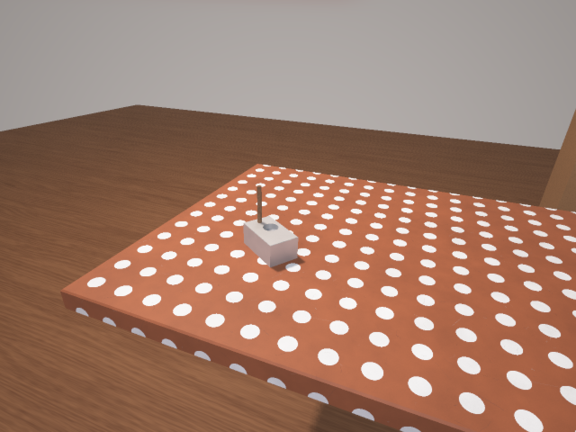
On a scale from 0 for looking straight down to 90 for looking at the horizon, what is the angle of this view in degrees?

64

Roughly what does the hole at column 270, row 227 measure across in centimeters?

2.2

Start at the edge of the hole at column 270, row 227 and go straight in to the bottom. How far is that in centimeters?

0.8

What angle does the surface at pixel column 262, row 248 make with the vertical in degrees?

0

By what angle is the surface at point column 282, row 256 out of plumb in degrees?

0

